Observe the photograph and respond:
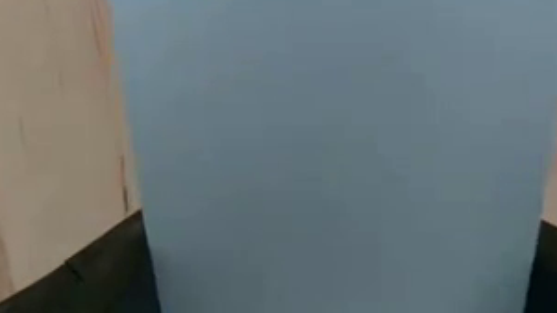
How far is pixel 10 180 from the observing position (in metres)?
0.17

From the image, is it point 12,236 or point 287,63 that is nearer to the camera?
point 287,63

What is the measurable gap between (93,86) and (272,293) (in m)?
0.10

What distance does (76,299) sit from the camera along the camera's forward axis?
0.06 meters

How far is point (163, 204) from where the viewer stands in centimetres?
7.1

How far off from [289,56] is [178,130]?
0.59 inches

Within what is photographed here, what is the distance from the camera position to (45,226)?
17.1 centimetres

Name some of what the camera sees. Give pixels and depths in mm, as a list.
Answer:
- flat white strip (339, 86): 63 mm

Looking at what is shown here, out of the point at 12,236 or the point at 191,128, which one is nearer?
the point at 191,128

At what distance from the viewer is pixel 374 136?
0.07m

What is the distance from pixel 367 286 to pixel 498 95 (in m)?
0.03

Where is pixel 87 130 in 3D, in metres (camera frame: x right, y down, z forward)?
(-0.052, -0.007, 0.161)

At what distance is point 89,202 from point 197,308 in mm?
101

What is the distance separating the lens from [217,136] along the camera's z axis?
6.6 cm

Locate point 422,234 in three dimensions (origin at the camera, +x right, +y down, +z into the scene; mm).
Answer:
(17, 9, 71)

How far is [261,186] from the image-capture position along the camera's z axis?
0.227ft

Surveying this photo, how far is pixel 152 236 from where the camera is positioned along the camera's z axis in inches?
3.05
